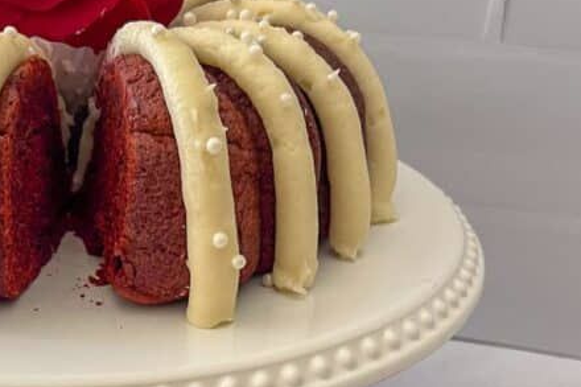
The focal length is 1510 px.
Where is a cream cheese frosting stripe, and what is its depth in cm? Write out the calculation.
Position in the image: (194, 168)
Opposite edges: (163, 28), (230, 320)
Span in pixels = √((230 − 163)² + (320 − 28)²) = 300 px
Actual span ≈ 10.6 cm
Depth = focal length × actual span ÷ span in pixels = 1510 × 10.6 ÷ 300 = 53.4 cm
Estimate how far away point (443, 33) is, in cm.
78.7
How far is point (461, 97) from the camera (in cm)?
79.7
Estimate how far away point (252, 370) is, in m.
0.509
